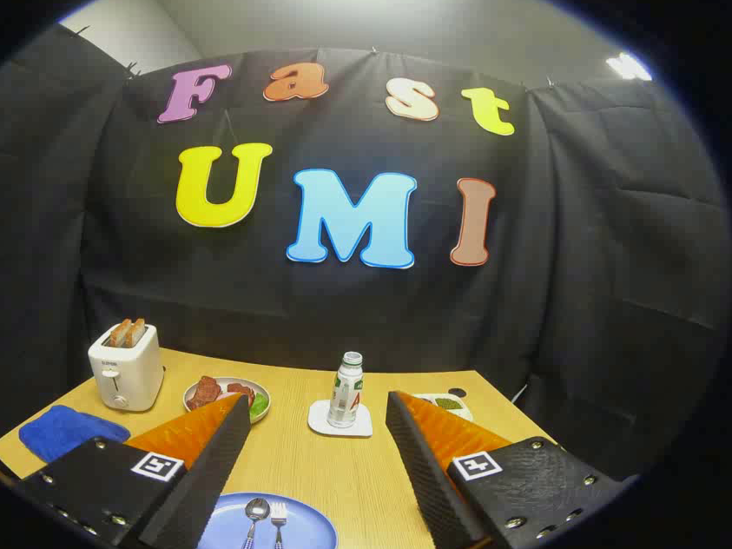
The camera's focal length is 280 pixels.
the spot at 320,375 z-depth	782mm
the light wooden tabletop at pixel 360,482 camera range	358mm
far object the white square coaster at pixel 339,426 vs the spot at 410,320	the spot at 410,320
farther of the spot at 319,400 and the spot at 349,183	the spot at 349,183
